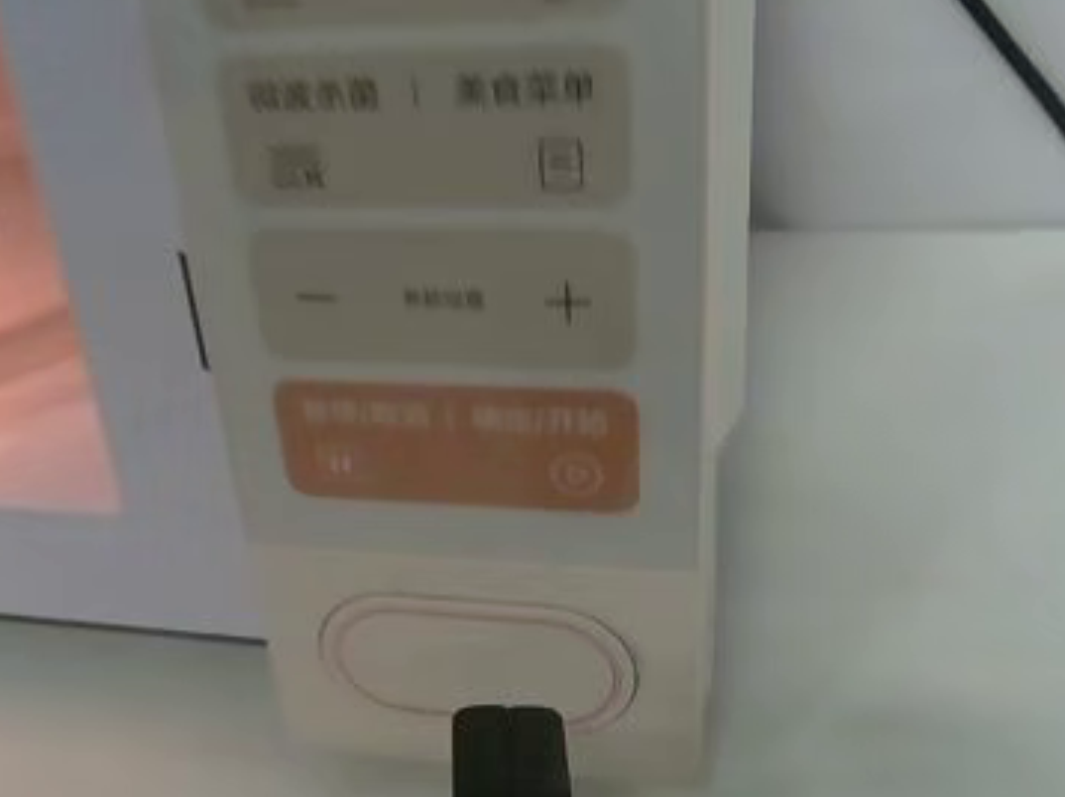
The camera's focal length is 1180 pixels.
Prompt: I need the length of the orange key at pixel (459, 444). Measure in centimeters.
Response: I'd guess 5.9 cm.

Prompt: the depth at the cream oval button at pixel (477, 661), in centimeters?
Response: It's roughly 21.0 cm from the lens.

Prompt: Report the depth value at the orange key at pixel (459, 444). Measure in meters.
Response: Around 0.188 m.

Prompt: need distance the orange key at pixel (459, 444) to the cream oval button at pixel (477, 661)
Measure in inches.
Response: Somewhere around 1.8 in.

